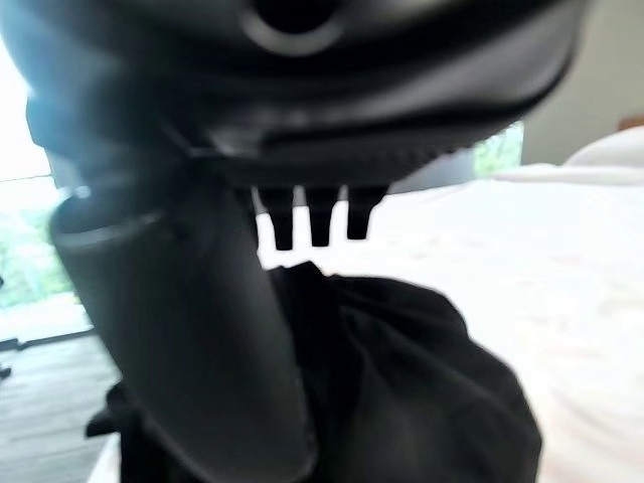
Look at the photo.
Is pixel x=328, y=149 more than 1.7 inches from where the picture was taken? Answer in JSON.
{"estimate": true}
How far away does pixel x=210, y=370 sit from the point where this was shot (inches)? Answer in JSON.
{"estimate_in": 3.0}
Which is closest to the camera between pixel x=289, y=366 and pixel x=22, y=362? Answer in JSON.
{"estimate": "pixel x=289, y=366"}
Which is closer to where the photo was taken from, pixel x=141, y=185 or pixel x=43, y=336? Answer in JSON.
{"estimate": "pixel x=141, y=185"}
